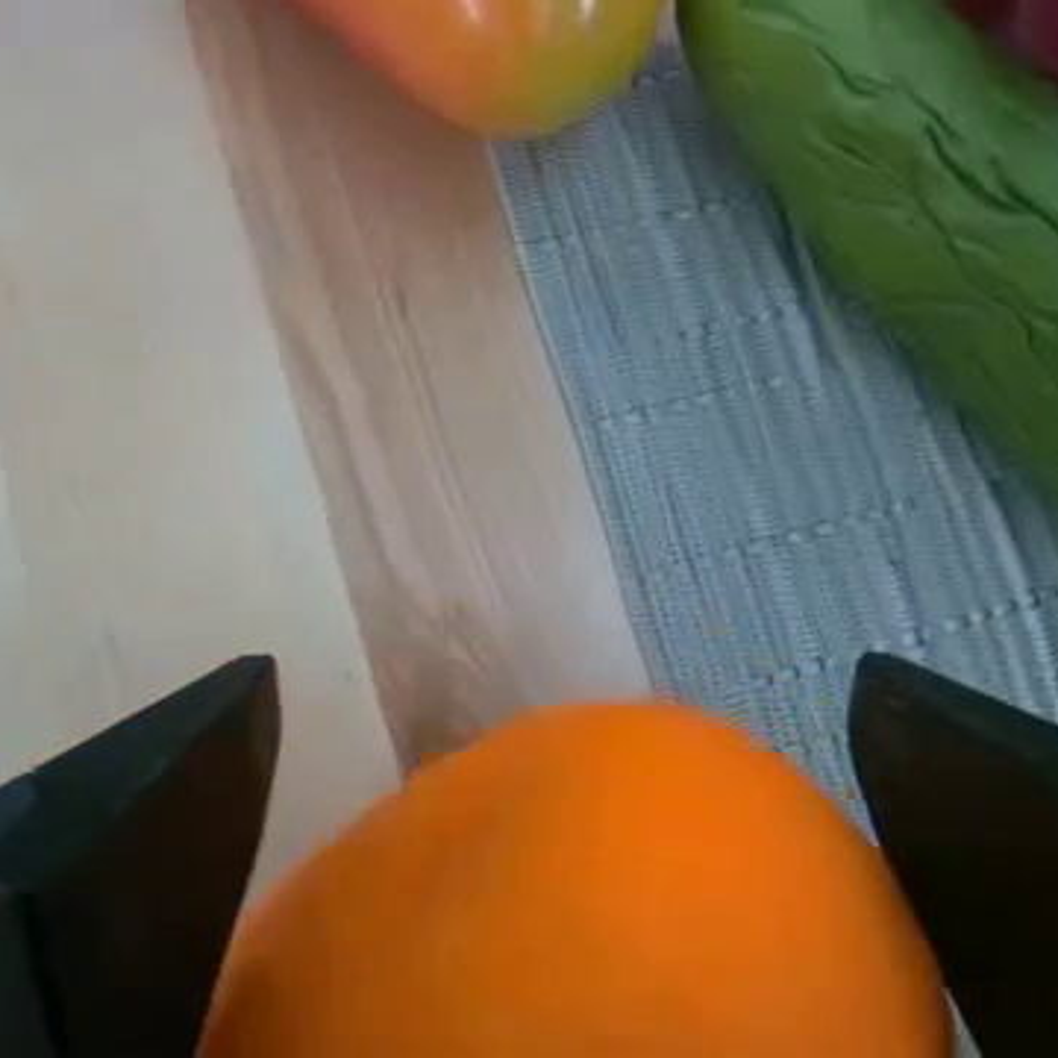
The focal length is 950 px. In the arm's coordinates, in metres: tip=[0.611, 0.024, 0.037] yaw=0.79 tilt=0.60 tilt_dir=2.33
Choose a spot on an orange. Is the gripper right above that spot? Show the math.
Orange: at (615, 894)
Spot straight below the gripper: (565, 694)
Error right in the image: about 0.001 m
Error up in the image: about -0.018 m
Image right, in the arm's axes = (cos(yaw), sin(yaw)) = (cos(0.79), sin(0.79)) = (0.704, 0.710)
Image up, in the arm's axes = (-sin(yaw), cos(yaw)) = (-0.710, 0.704)
Move = error right * image right + error up * image up = 0.001 * (0.704, 0.710) + (-0.018) * (-0.710, 0.704) = (0.013, -0.012) m
Target = tip + move = (0.611, 0.024) + (0.013, -0.012) = (0.624, 0.012) m
Distance to move = sqrt(0.013^2 + (-0.012)^2) = 0.018 m
Lined up (within 0.02 m)? 0.018 < 0.02, so yes
